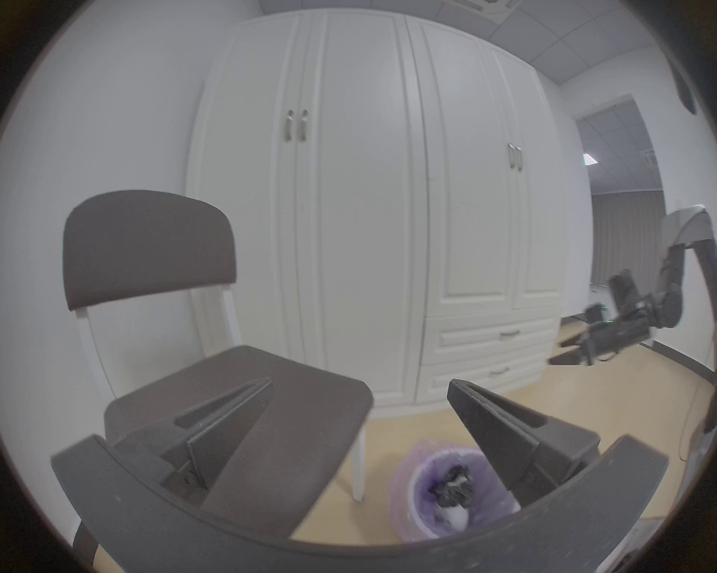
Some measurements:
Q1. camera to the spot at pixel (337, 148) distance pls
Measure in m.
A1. 0.492

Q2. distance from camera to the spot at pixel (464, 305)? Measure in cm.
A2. 61.5

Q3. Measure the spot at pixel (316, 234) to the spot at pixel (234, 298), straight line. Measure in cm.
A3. 33.7

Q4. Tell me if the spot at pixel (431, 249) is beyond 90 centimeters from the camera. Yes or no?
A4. No

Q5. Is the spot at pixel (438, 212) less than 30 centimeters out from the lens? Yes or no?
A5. No

